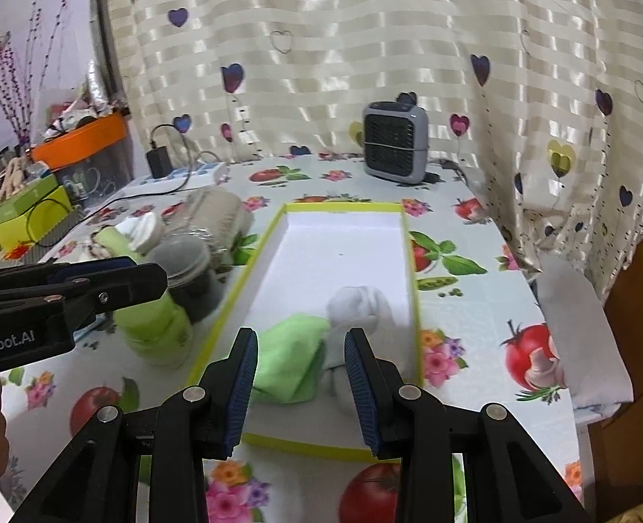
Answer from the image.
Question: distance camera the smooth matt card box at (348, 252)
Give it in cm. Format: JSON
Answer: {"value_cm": 33.0}

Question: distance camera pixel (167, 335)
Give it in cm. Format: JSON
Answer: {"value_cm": 20.7}

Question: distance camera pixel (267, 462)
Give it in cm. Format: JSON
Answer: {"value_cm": 16.0}

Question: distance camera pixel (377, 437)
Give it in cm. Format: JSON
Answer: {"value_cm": 6.8}

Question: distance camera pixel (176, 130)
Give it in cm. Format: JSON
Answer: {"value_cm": 59.9}

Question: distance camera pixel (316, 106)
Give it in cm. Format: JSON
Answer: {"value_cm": 55.3}

